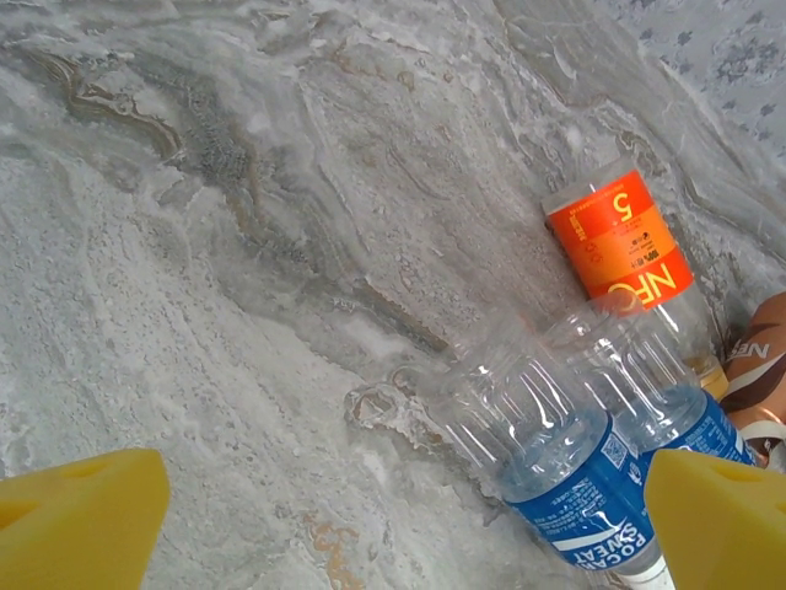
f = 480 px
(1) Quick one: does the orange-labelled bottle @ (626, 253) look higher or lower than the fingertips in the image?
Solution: higher
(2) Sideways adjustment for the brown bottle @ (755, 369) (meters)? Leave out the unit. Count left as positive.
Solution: -0.23
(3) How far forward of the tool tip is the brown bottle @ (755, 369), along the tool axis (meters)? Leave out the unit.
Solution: 0.20
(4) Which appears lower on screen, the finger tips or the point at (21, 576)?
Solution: the point at (21, 576)
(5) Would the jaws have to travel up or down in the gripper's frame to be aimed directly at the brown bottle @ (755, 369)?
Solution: down
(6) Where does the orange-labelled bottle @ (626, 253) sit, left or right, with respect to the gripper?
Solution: right
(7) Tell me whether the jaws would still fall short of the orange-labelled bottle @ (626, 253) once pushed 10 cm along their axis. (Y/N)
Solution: Y
